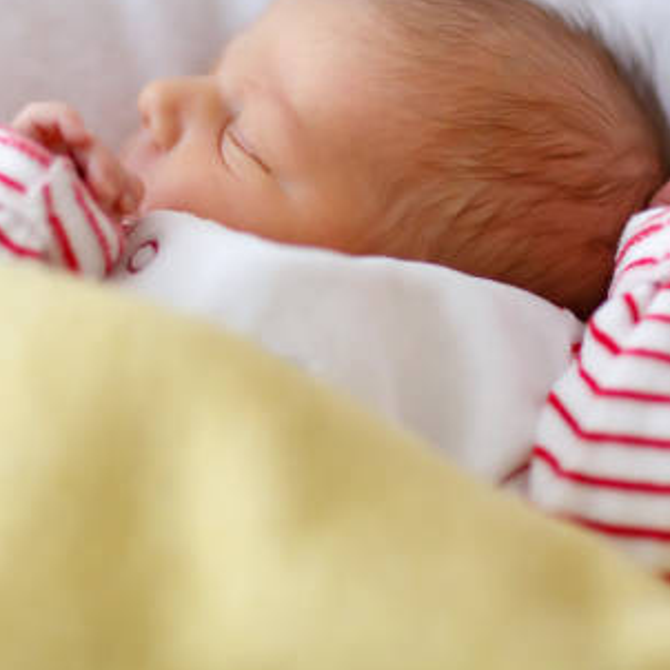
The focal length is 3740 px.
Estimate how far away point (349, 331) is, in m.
0.718
